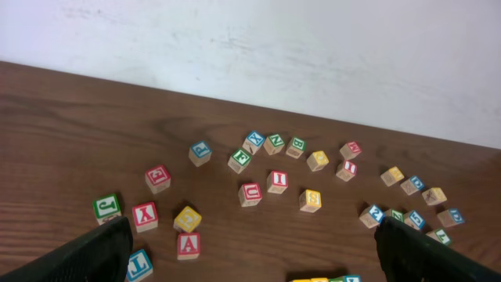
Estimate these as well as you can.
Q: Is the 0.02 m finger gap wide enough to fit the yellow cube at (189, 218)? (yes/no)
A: no
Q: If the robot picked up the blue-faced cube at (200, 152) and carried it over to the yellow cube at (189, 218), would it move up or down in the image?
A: down
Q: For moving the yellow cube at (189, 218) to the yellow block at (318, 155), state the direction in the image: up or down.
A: up
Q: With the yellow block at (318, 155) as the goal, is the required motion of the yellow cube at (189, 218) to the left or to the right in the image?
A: right
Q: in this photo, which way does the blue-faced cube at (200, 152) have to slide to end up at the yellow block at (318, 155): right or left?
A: right
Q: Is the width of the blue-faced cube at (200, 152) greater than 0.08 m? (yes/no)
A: no
